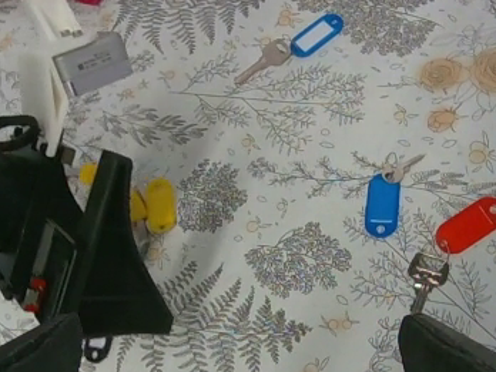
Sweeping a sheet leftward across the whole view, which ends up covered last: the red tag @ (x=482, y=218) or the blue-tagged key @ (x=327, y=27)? The blue-tagged key.
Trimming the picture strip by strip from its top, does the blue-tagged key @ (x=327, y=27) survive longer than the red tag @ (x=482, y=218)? No.
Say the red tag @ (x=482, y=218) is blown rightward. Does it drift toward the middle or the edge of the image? The edge.
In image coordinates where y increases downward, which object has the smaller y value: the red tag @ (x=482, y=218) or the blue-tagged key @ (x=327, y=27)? The blue-tagged key.
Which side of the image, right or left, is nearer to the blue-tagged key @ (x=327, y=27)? Right.
